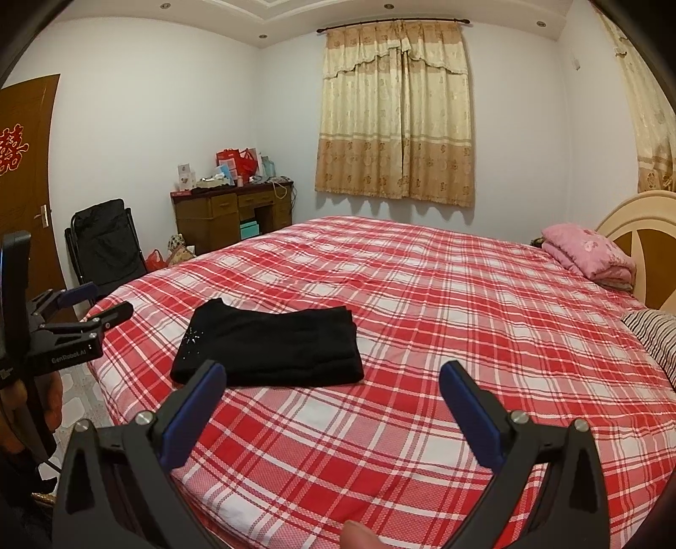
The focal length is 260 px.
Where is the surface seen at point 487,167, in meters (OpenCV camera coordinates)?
(1.379, -1.066, 1.771)

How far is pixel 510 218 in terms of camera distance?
1.83 meters

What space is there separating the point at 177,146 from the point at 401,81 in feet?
7.08

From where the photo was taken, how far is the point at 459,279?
71.0cm

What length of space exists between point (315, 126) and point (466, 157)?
5.103 ft

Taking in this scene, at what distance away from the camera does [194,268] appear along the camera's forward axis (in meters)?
0.70

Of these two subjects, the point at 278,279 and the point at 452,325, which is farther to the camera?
the point at 278,279

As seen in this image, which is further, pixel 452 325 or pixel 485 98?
pixel 485 98

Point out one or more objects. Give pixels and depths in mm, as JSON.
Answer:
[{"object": "red plaid bed", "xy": [422, 295], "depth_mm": 615}, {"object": "black pants", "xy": [270, 346], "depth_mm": 390}]

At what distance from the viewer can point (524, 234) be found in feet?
5.90

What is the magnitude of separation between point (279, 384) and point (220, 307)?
19.1 cm

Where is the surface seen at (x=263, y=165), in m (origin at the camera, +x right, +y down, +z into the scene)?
(-0.747, -1.373, 2.588)

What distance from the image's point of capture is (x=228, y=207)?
197.0 cm

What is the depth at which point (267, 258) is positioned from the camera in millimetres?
813

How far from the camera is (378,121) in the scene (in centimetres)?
201.1

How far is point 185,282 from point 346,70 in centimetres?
256.0

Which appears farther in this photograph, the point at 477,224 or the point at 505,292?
the point at 477,224

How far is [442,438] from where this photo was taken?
25.9cm
